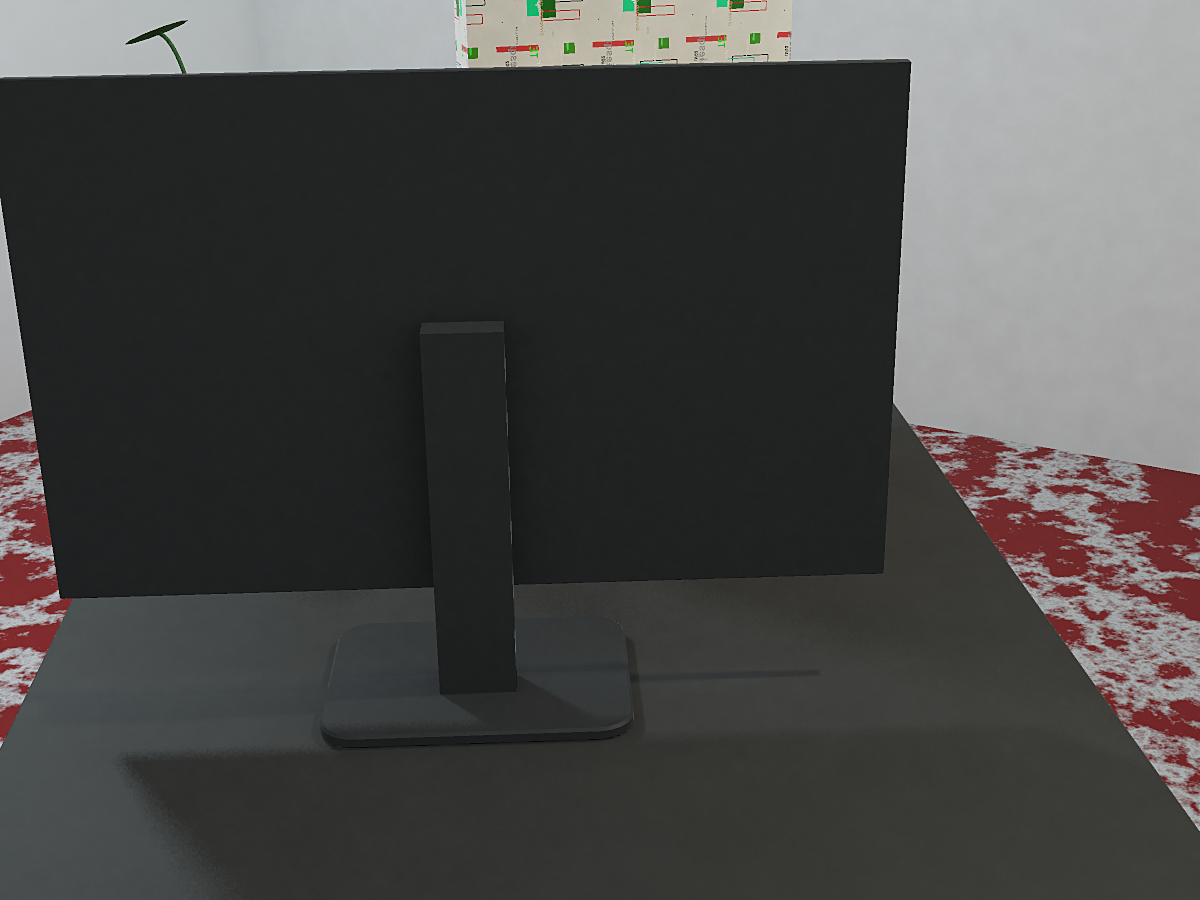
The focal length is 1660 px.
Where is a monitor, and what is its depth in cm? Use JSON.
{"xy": [460, 351], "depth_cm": 109.2}
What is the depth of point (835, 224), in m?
1.099
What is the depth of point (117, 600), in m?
1.355
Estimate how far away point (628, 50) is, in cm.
143.5
